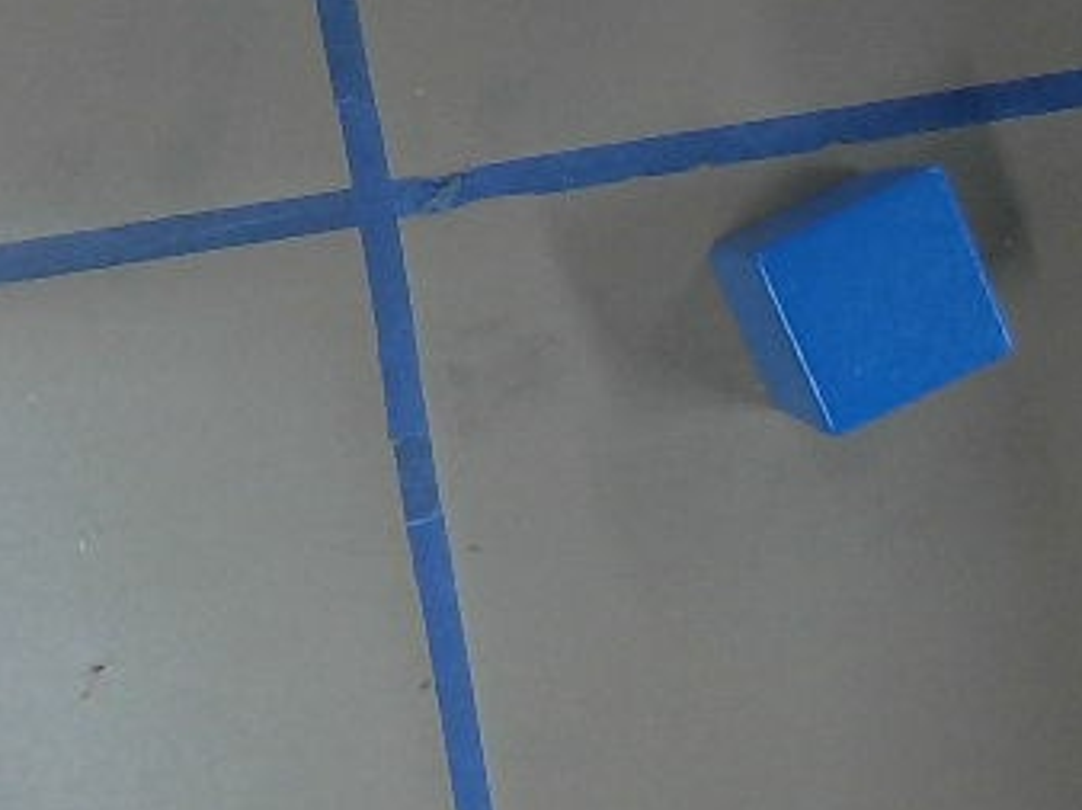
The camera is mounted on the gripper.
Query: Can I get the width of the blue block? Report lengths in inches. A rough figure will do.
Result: 2 inches.
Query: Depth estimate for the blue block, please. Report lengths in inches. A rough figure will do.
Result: 14 inches.
